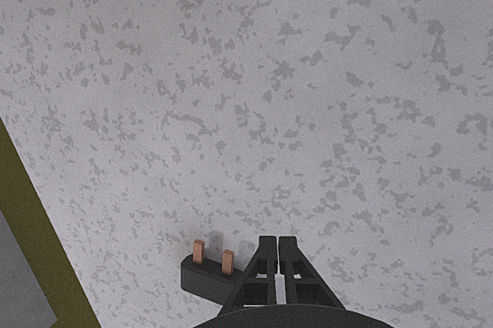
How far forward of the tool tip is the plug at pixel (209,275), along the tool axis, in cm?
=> 5.3 centimeters
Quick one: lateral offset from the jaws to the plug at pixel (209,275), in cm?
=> Left by 4.0 centimeters
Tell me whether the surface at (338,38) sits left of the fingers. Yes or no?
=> No
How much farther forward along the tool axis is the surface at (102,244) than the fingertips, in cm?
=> 10.4 centimeters
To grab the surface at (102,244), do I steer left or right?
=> Left
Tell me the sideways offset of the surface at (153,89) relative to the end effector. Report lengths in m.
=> Left by 0.072 meters
